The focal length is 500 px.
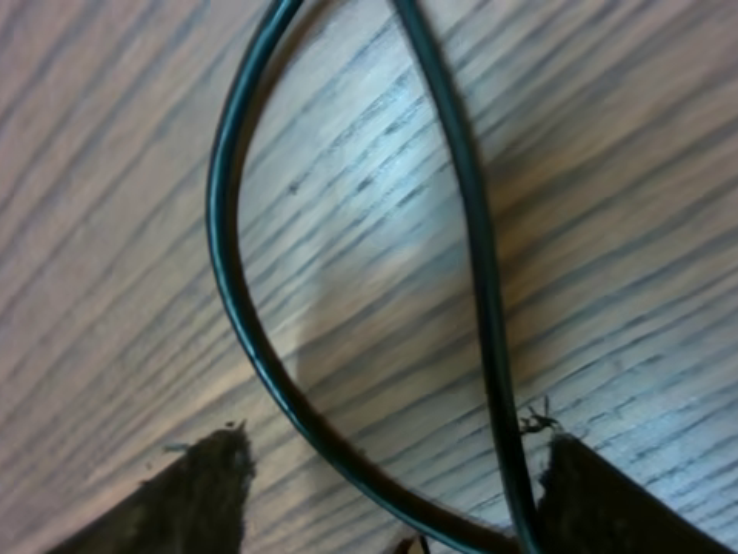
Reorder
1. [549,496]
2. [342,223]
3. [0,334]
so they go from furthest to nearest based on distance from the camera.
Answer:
1. [0,334]
2. [342,223]
3. [549,496]

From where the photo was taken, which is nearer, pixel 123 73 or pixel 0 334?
pixel 123 73

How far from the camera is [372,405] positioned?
12.3cm

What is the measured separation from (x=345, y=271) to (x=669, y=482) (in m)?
0.090

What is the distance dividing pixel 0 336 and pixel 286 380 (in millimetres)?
82

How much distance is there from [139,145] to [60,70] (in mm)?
25

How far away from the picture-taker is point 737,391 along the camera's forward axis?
0.337 ft

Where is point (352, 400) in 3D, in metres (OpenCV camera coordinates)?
(-0.004, 0.030, 0.123)

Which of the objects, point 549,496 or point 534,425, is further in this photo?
point 534,425

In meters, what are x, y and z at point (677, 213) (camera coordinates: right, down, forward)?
(0.063, -0.013, 0.097)

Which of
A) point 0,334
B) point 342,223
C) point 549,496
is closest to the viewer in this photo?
point 549,496

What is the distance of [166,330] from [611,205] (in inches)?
4.31

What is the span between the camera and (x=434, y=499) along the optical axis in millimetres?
125

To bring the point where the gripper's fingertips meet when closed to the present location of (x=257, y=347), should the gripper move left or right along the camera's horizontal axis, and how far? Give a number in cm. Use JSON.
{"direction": "left", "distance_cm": 3.3}

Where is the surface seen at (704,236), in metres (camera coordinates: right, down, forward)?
(0.069, -0.008, 0.097)

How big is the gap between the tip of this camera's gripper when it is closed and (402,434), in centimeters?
2.8

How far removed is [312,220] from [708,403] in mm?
97

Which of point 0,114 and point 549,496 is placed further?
point 0,114

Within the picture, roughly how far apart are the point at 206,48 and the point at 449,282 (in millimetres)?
74

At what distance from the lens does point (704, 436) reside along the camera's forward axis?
0.350ft

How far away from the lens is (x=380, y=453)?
125mm

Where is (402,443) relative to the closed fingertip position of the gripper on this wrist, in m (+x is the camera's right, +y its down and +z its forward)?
(0.002, 0.007, 0.029)

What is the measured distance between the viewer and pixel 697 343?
102mm

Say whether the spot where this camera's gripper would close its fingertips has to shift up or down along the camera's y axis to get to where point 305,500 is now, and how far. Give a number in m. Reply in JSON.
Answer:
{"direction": "down", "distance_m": 0.025}

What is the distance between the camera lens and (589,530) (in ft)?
0.243

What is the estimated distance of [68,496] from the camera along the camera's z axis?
0.496ft

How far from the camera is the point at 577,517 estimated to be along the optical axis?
78 millimetres
